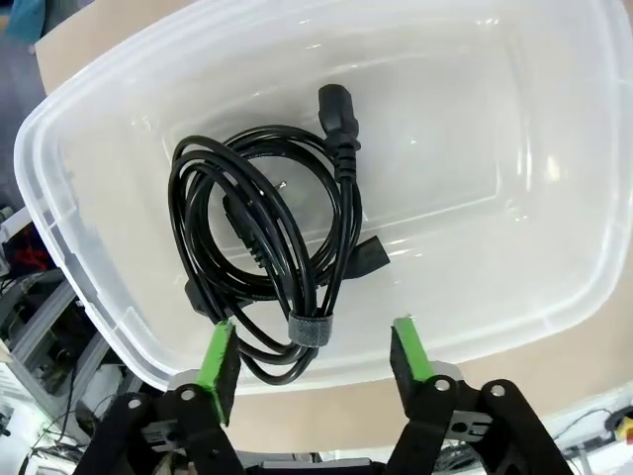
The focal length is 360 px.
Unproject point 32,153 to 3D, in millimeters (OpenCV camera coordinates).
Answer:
(-155, -49, 148)

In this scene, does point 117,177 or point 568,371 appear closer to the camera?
point 117,177

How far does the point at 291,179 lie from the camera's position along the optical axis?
0.261 m

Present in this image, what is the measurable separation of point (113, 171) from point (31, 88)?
4.653 feet

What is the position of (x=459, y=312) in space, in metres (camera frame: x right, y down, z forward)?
(0.093, 0.044, 0.218)

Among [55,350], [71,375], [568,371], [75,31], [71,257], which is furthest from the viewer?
[55,350]

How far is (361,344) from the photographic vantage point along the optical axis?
22.5 cm

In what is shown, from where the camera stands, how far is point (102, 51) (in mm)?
218

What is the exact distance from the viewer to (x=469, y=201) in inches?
10.29

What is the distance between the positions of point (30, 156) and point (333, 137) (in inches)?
6.84

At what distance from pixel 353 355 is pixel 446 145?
15.9 cm

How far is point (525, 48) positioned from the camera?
18.2cm

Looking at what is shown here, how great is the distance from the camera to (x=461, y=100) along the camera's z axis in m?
0.223

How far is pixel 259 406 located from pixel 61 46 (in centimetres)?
45.1

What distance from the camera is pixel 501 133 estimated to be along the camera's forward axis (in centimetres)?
23.1

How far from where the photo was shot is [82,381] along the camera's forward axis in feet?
3.516

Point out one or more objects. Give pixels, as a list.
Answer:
- coiled black cable (272,247)
- clear plastic tub (555,247)

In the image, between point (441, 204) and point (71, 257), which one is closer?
point (71, 257)
